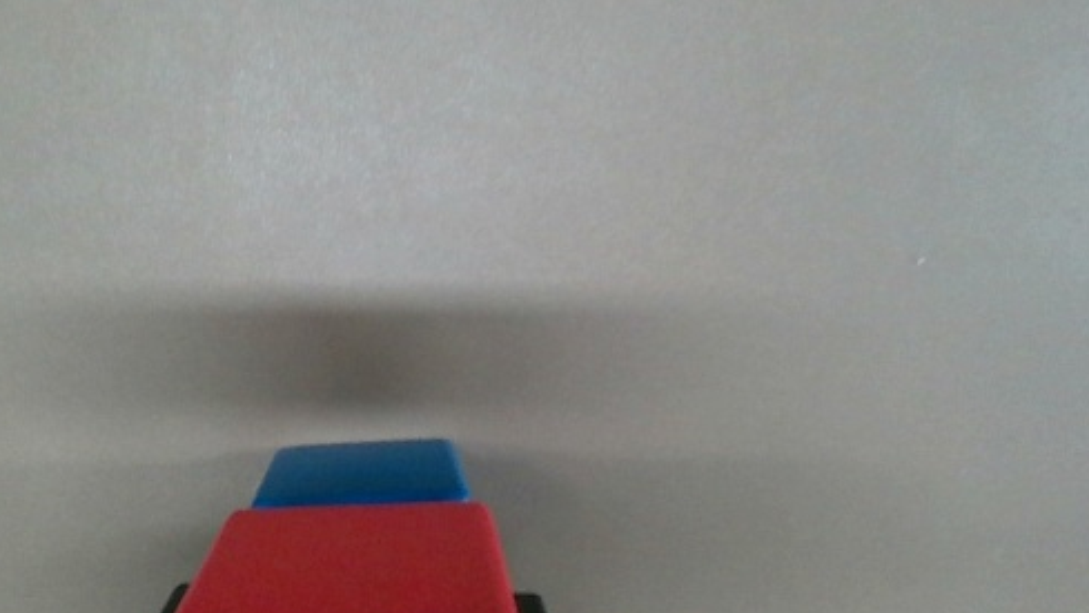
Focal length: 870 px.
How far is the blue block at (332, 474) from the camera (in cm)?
20.8
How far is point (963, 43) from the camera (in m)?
0.232
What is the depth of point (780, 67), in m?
0.230
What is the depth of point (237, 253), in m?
0.229
